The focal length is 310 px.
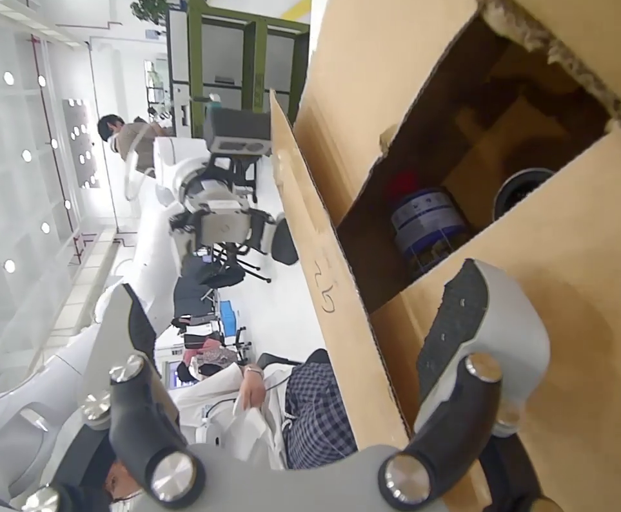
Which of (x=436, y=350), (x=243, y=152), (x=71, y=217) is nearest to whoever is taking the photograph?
(x=436, y=350)

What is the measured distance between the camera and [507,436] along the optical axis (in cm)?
7.6

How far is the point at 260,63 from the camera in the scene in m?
1.433

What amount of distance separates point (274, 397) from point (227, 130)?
0.892 metres

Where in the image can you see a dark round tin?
(525, 185)

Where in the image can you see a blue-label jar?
[428,220]

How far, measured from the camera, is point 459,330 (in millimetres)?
83

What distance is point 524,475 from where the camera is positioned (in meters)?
0.069

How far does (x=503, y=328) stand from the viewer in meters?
0.075

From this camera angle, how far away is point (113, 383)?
7.6cm

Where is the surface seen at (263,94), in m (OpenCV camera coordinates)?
(-0.253, -0.840, 1.600)

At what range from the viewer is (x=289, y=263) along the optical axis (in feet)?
1.176

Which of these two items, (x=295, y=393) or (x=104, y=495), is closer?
(x=104, y=495)

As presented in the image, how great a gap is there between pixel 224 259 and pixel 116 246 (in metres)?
4.286

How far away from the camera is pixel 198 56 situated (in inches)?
54.40

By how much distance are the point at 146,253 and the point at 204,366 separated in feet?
12.235

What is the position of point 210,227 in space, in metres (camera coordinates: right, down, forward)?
(-0.108, -0.030, 0.326)

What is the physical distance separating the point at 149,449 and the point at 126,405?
0.016 meters

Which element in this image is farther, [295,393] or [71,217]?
[71,217]
